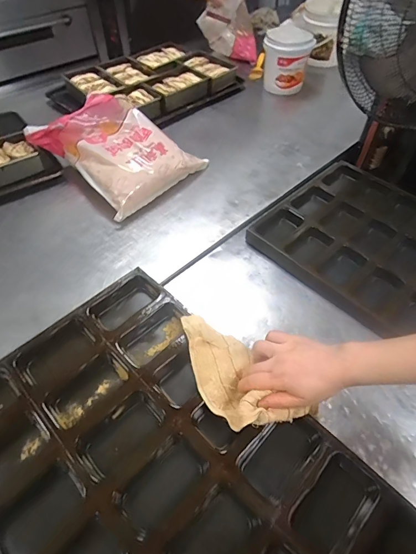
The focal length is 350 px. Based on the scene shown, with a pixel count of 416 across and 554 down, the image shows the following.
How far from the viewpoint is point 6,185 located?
0.90m

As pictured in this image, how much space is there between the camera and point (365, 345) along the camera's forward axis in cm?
43.3

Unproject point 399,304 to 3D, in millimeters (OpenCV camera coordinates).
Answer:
(395, 58, 725)

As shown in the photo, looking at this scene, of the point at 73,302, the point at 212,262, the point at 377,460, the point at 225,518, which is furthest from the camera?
the point at 212,262

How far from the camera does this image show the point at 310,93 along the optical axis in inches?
44.47

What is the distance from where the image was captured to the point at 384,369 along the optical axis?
1.354 feet

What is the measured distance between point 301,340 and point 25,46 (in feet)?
8.76

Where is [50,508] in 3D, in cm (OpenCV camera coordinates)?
(-20.3, 29.8, 45.3)

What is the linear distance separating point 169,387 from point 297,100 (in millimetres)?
1061

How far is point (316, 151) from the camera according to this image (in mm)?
1035

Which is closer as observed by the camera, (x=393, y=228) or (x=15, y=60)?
(x=393, y=228)

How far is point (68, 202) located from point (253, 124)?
1.953 ft

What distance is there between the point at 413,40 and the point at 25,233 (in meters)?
0.91

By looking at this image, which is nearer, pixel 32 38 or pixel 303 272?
pixel 303 272

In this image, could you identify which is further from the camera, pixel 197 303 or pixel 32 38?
pixel 32 38

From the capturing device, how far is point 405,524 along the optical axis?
41.7 cm

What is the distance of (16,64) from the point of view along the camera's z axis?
7.497ft

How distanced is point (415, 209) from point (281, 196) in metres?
0.33

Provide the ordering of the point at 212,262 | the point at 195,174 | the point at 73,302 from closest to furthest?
the point at 73,302
the point at 212,262
the point at 195,174

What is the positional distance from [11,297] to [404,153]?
1.22 m

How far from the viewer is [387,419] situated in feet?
1.89

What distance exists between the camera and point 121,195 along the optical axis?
809mm

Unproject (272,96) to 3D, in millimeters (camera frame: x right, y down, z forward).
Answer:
(219, -614, 1198)
